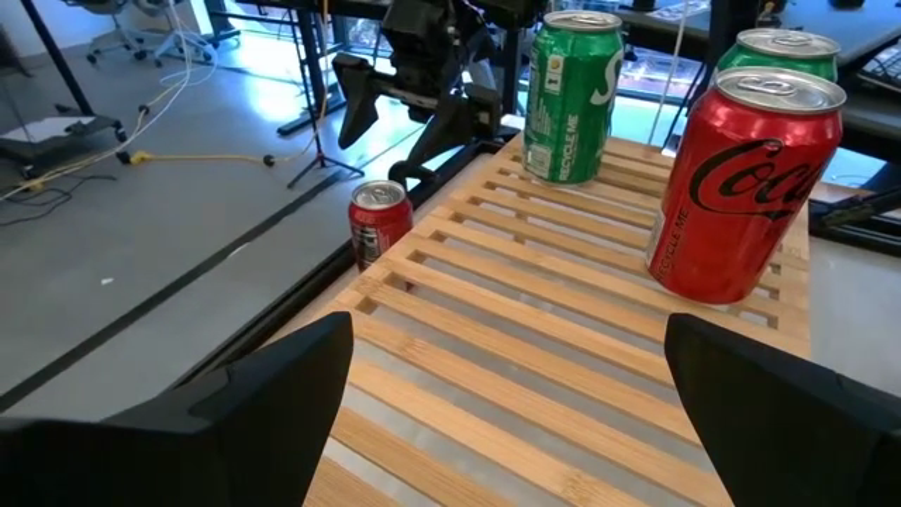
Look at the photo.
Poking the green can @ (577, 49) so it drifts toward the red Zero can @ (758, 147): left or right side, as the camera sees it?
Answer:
left
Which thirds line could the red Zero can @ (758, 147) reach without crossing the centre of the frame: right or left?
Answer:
right
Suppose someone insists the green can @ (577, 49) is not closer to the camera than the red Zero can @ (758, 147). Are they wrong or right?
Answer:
right
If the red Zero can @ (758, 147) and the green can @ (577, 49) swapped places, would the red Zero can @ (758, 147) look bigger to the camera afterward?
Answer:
no
